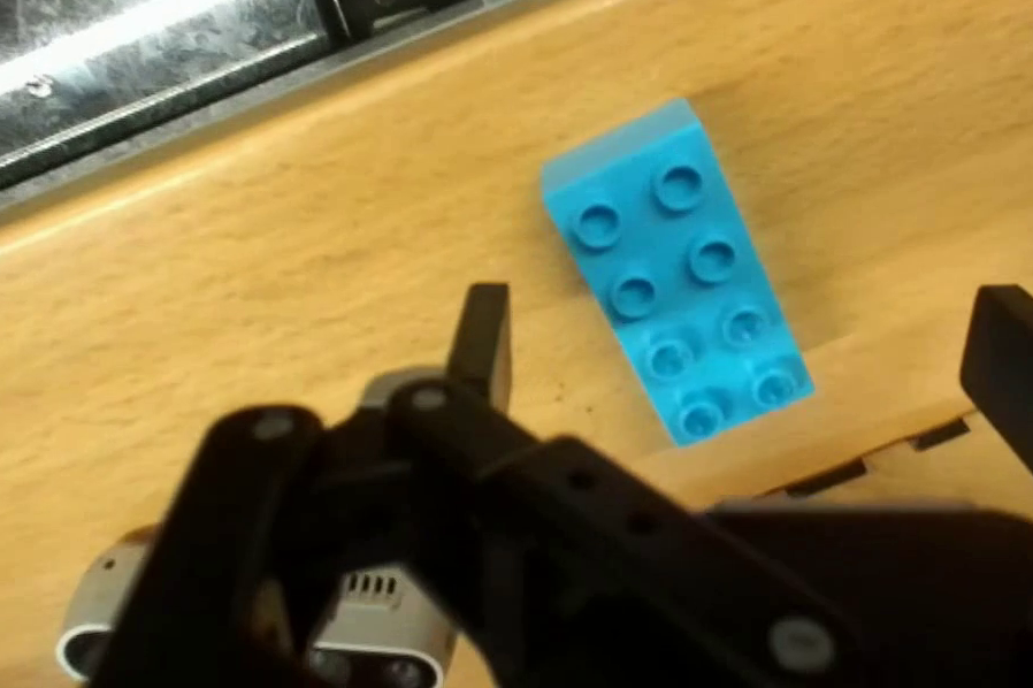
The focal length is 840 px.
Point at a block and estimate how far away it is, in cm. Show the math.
Pixel: (671, 274)
Endpoints: (608, 134), (746, 422)
Span in pixels = sqrt((746 - 608)^2 + (422 - 134)^2) = 319 px
Physical span ≈ 7.1 cm
Depth = focal length * physical span / span in pixels = 840 * 7.1 / 319 = 18.7 cm
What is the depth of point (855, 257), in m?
0.208
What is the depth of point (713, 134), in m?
0.190
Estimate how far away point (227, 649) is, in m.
0.074
